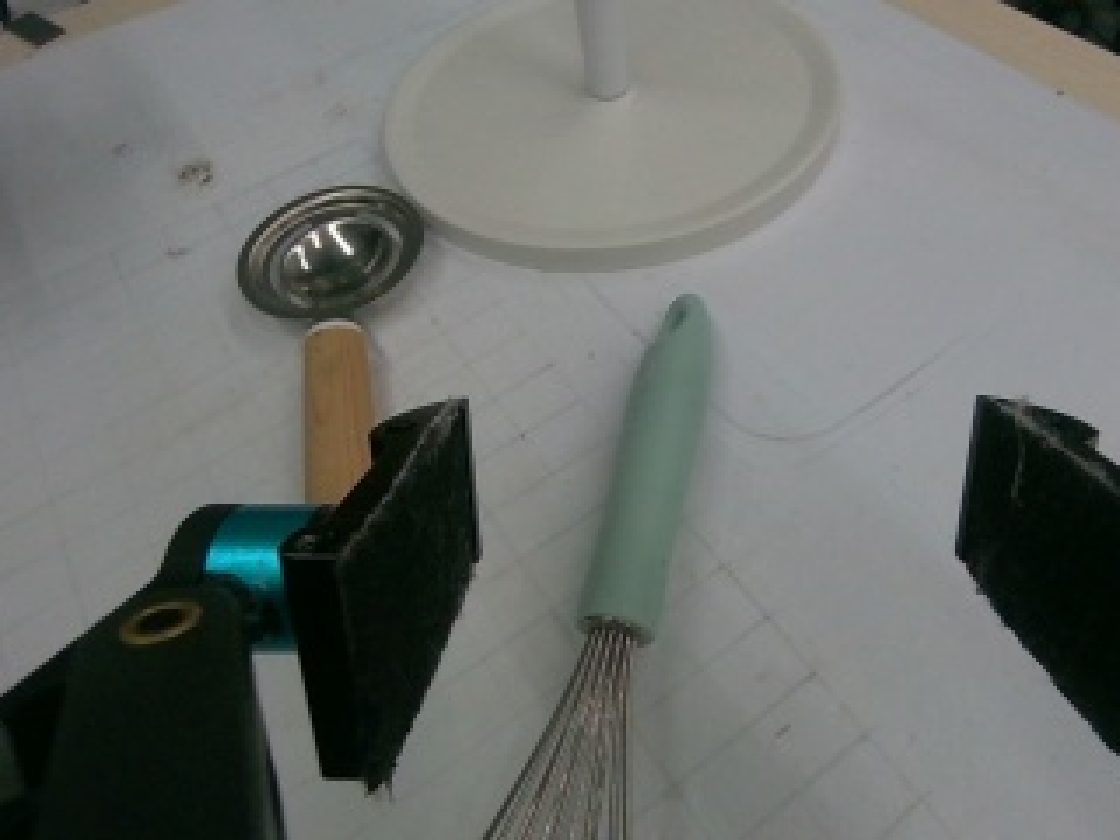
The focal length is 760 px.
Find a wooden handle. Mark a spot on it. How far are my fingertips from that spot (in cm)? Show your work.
Where the fingertips would meet: pixel (701, 462), depth ≈ 11.2 cm
Wooden handle: pixel (337, 407), depth ≈ 24.6 cm
Ahead = object depth − fingertip depth = 24.6 − 11.2 = 13.4 cm
Right of the fingertips ≈ -10.7 cm
Down from the fingertips ≈ -1.0 cm
Total distance = √(ahead² + right² + down²) = √(13.4² + (-10.7)² + (-1.0)²) = 17.2 cm
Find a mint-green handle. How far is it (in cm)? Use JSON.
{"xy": [652, 477], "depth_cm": 22.0}
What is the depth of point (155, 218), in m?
0.339
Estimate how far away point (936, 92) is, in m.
0.343
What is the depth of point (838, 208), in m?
0.306
